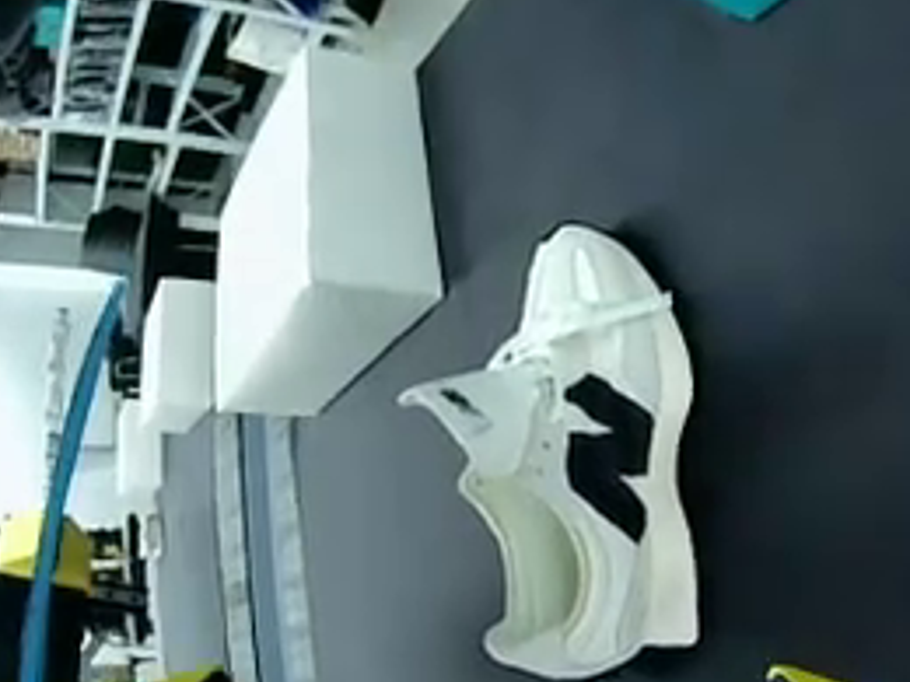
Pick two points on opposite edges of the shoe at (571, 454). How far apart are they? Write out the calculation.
Physical span ≈ 14.3 cm
Endpoints: (460, 491), (683, 417)
Span in the image = √((683 - 460)² + (491 - 417)²) = 235 px
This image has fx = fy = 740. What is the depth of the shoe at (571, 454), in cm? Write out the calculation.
Depth = focal length · physical span / span in the image = 740 · 14.3 / 235 = 45.0 cm
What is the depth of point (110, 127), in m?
3.550
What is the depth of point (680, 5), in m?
0.451
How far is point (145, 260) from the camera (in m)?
3.400
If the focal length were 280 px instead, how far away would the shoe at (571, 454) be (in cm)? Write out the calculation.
Depth = focal length · physical span / span in the image = 280 · 14.3 / 235 = 17.0 cm
